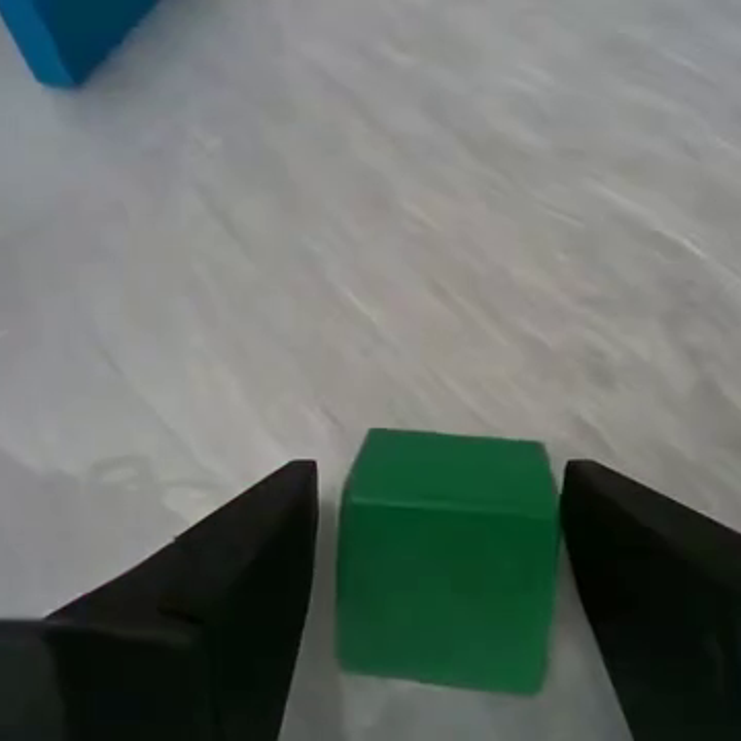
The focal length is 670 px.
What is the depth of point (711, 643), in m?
0.07
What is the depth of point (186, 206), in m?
0.15
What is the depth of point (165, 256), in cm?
14.5
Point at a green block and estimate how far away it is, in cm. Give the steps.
Position in the image: (445, 550)
Opposite edges: (436, 683), (457, 435)
Apparent size = sqrt((457 - 436)^2 + (683 - 435)^2) = 249 px
Actual size: about 3.7 cm
Distance = focal length * actual size / apparent size = 670 * 3.7 / 249 = 10.0 cm
